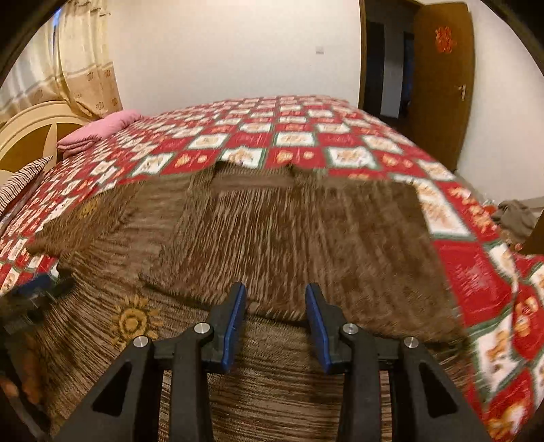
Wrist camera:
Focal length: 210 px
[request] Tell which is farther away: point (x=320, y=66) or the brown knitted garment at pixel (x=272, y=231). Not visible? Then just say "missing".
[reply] point (x=320, y=66)
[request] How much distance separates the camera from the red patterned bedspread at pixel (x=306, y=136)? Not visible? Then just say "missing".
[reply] 41.8 centimeters
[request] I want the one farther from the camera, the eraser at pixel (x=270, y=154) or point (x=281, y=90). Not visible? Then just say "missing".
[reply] missing
